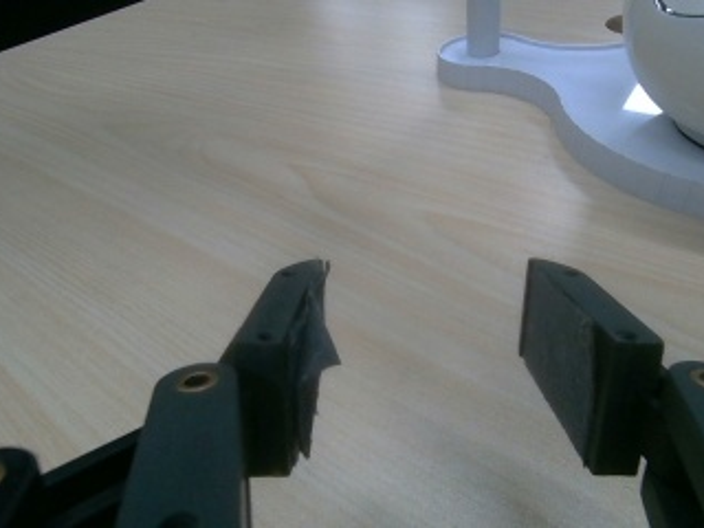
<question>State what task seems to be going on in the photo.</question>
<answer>The gripper is held open over the table and isn't holding anything, so the exact task isn't clear.</answer>
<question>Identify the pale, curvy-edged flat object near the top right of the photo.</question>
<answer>It looks like a flat stand or base with a post rising from it.</answer>
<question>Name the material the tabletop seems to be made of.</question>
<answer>Light wood or wood laminate</answer>
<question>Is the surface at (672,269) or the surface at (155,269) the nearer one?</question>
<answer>the surface at (672,269)</answer>
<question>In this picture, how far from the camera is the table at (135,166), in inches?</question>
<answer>11.5 inches</answer>
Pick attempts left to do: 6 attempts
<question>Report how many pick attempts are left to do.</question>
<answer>There are 6 attempts left to do.</answer>
